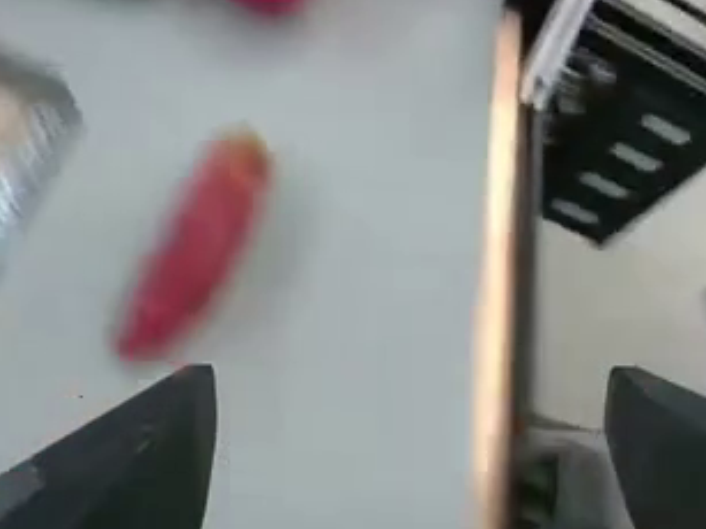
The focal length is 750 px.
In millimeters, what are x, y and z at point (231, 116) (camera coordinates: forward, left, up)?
(404, 66, 80)

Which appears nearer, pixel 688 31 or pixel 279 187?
pixel 279 187

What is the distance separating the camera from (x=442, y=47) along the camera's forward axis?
52.3 centimetres

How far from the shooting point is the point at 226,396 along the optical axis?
0.32m

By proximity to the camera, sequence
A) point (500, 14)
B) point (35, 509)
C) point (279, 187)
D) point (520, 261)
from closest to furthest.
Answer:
point (35, 509), point (279, 187), point (520, 261), point (500, 14)

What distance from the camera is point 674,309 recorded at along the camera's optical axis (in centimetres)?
184.4

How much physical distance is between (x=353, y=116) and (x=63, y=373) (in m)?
0.23

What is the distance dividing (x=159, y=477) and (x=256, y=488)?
0.24 meters

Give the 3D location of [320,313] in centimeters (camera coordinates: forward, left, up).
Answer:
(36.8, 1.6, -2.4)

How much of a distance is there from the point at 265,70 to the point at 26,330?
0.21 m

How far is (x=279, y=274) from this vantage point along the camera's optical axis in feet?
1.21

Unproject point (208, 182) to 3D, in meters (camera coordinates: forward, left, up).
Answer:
(0.363, 0.070, 0.040)

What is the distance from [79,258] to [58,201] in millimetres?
30

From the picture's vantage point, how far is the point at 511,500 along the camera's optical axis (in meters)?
0.35

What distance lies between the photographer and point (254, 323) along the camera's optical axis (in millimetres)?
348

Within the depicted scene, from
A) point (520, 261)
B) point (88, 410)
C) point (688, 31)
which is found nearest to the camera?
point (88, 410)

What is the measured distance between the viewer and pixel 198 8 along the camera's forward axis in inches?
17.06

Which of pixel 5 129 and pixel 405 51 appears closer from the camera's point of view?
pixel 5 129

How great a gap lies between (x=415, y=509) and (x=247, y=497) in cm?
8.0

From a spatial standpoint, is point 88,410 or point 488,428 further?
point 488,428

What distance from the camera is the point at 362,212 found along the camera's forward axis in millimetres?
413

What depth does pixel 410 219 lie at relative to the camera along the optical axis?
1.400 feet

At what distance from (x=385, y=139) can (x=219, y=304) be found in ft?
0.54
